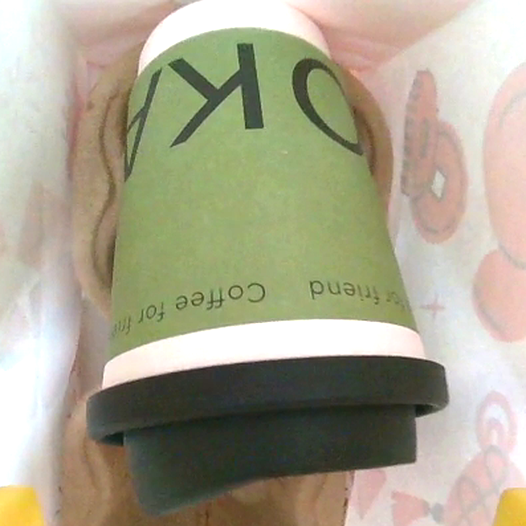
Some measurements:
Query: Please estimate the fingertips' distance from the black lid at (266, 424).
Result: 17 mm
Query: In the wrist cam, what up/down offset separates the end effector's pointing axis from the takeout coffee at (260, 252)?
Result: 41 mm up
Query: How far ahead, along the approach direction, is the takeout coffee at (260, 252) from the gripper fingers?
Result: 24 mm
